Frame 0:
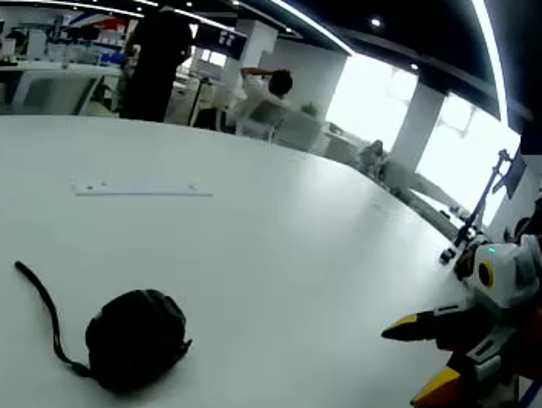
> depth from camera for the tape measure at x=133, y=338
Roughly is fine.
220mm.
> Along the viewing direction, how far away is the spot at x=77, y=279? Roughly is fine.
312mm.
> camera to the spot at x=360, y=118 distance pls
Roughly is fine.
5528mm.
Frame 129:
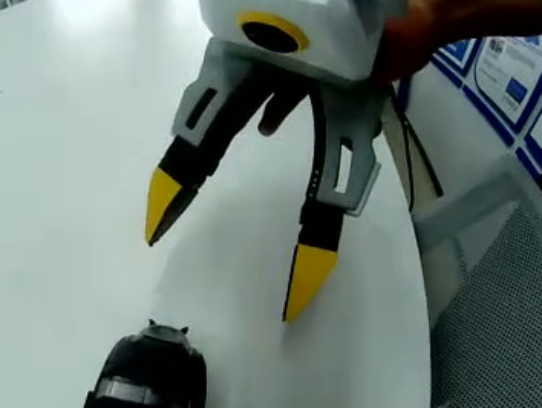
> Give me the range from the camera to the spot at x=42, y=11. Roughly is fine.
677mm.
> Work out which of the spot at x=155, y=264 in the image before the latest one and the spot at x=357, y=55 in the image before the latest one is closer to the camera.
The spot at x=155, y=264 in the image before the latest one.
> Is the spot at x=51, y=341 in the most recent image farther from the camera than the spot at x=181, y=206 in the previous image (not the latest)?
No.
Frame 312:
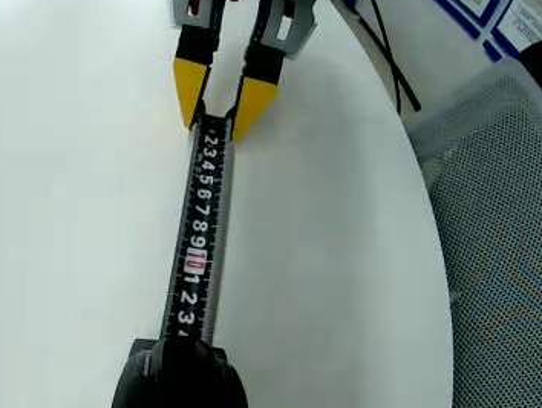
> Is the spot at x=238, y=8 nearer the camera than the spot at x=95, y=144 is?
No.
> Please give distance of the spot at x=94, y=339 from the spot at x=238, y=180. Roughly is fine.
131mm.
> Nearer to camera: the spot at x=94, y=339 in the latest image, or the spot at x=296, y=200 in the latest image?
The spot at x=94, y=339 in the latest image.
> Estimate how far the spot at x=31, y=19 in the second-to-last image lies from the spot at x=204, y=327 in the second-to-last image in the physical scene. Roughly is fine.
953mm.
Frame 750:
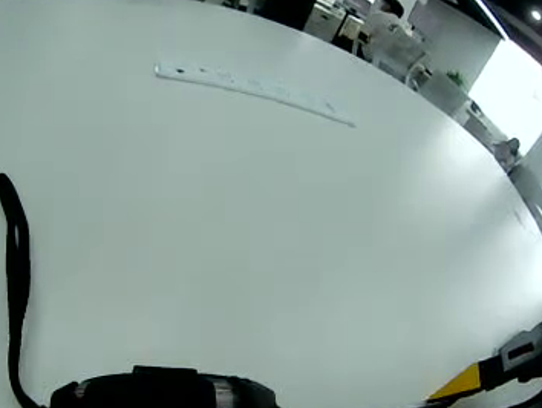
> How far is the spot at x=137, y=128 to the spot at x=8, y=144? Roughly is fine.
116mm.
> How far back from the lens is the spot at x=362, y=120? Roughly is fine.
484mm.
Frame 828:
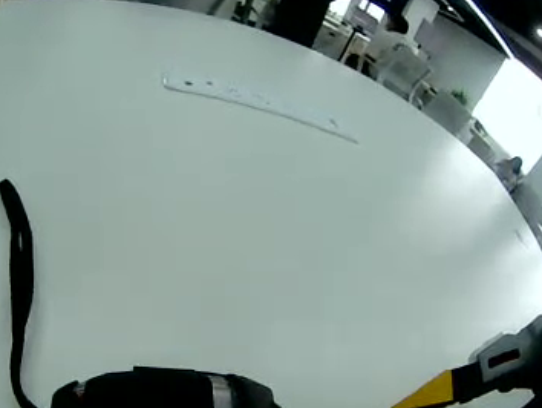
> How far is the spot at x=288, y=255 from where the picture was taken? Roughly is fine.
249mm.
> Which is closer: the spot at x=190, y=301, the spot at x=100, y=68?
The spot at x=190, y=301.
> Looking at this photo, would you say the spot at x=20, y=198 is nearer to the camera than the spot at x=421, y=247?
Yes.
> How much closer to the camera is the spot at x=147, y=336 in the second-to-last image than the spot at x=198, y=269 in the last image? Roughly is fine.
49mm.
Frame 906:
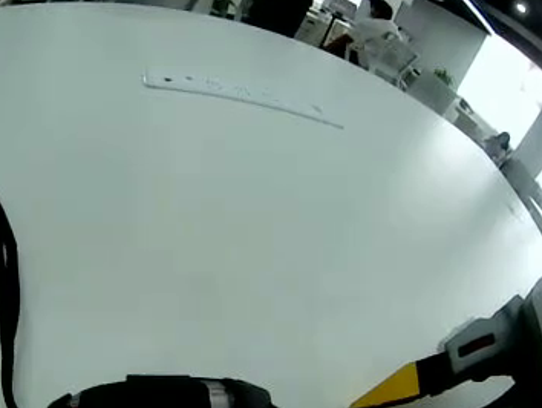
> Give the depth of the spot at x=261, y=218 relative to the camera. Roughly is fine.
258mm.
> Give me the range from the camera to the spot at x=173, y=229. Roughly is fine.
217mm.
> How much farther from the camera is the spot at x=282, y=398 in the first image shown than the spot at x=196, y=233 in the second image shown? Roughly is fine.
41mm.
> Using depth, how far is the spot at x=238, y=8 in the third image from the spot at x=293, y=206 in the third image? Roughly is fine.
273mm.
